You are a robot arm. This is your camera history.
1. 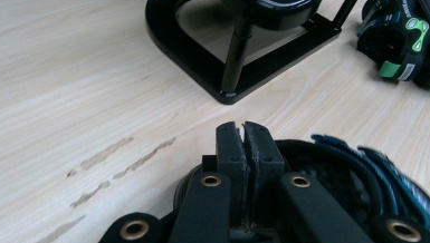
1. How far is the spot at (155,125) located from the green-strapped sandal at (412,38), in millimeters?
335 millimeters
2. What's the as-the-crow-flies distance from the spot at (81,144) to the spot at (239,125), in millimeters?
144 millimeters
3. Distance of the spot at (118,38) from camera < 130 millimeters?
no
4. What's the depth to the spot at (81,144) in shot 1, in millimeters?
205 millimeters
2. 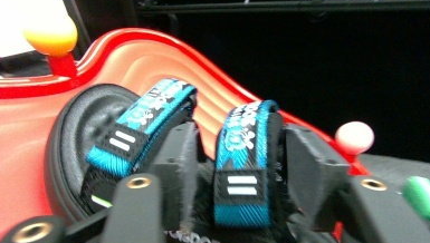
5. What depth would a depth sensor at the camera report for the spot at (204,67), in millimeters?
281 millimeters
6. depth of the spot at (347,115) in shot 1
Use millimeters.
279 millimeters
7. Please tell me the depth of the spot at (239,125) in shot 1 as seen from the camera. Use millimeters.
245 millimeters
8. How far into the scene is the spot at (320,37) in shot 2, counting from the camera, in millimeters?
1186 millimeters
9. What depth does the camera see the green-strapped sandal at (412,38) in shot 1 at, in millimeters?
304 millimeters
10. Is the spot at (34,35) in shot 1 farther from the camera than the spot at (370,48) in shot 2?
no
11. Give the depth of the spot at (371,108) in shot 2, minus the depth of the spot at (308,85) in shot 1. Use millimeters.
1001 millimeters
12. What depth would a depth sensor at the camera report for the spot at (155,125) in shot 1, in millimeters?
228 millimeters
